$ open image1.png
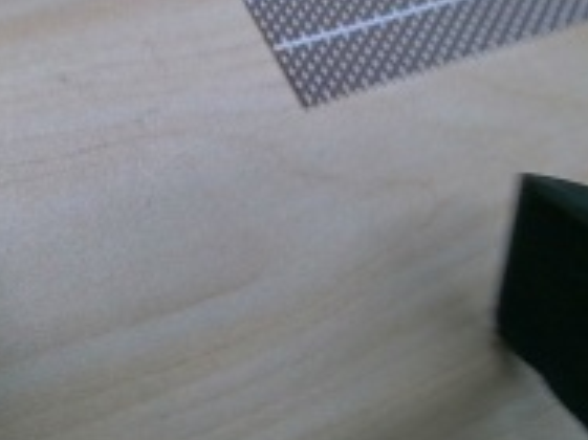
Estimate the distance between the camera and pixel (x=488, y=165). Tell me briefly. 0.121 meters, roughly.
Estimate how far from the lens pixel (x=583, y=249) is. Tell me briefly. Somewhere near 0.083 meters.
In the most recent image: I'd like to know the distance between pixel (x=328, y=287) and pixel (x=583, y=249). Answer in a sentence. The distance is about 0.036 meters.
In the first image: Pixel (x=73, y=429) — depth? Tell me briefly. Close to 0.090 meters.
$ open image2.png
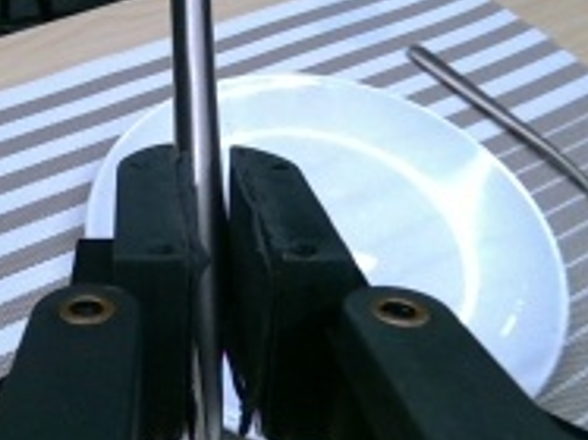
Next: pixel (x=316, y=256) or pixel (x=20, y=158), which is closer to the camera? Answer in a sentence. Pixel (x=316, y=256) is closer.
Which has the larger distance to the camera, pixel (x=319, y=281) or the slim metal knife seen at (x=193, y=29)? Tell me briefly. The slim metal knife seen at (x=193, y=29), by depth.
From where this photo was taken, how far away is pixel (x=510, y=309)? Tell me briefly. About 0.302 meters.
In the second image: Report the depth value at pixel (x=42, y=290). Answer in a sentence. I'd say 0.275 meters.
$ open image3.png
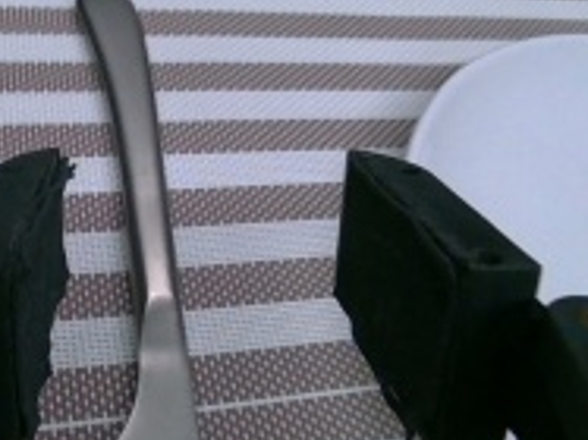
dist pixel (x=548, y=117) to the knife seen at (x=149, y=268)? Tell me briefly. Just about 0.136 meters.
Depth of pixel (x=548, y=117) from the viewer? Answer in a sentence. I'd say 0.228 meters.
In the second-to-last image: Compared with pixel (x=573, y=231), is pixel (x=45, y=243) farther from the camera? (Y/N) N
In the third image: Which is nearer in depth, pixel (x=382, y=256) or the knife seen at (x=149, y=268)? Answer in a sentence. I'd say pixel (x=382, y=256).
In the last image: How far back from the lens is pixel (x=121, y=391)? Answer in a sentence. The camera is 0.148 meters from pixel (x=121, y=391).
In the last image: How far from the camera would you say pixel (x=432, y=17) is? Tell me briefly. About 0.253 meters.
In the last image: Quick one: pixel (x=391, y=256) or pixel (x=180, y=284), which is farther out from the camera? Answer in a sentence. Pixel (x=180, y=284) is the more distant one.
